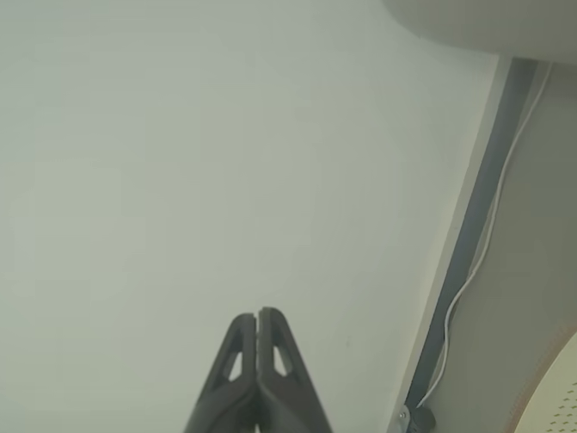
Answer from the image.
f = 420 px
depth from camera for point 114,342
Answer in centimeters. That's 77.8 cm.
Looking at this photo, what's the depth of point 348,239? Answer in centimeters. About 81.7 cm.
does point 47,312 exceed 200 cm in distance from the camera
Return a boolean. False
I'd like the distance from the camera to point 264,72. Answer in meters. The depth is 0.690 m.
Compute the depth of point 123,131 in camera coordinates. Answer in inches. Around 26.3 in.
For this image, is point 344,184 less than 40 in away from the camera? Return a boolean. True
